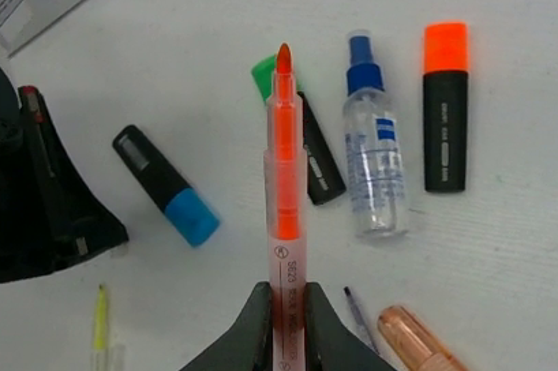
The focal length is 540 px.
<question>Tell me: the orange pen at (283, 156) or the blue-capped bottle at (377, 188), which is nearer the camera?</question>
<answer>orange pen</answer>
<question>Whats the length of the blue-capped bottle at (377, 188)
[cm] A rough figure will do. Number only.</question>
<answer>13</answer>
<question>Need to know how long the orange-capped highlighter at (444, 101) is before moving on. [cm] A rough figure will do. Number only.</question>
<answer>10</answer>
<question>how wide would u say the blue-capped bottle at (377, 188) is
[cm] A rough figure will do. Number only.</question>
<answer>3</answer>
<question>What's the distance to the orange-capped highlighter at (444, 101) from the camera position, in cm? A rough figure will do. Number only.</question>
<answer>32</answer>
